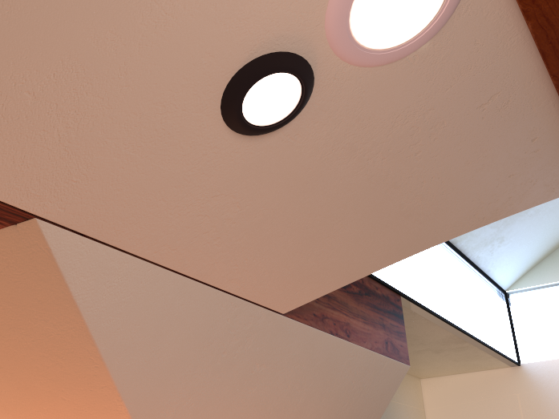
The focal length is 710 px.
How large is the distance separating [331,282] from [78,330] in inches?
37.1

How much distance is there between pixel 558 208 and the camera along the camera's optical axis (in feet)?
16.8

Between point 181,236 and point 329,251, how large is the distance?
0.60 meters

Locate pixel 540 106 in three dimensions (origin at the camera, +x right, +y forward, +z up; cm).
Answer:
(80, 224, 31)

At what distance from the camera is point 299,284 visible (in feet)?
7.66

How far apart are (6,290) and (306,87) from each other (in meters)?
0.90

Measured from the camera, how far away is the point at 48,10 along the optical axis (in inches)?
50.5

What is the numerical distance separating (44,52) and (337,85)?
0.72 meters

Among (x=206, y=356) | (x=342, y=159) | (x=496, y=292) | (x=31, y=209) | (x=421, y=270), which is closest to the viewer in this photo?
(x=31, y=209)

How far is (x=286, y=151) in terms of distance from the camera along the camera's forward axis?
185cm

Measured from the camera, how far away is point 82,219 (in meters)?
1.64

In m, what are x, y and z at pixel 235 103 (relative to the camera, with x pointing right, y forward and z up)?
(-0.10, 1.62, 0.24)

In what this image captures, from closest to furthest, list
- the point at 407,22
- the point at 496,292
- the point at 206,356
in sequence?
the point at 407,22 → the point at 206,356 → the point at 496,292

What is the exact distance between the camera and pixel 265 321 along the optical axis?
2363mm

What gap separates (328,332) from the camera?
8.88ft

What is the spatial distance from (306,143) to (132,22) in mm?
625

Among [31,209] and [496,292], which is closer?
[31,209]

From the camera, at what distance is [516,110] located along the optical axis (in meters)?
2.20

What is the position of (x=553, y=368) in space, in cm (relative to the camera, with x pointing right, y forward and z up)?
(206, 533, -120)

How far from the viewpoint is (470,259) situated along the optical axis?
498 centimetres

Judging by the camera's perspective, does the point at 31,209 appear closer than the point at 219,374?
Yes

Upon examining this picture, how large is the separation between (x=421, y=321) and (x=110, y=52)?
303cm

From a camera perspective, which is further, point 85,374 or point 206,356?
point 206,356
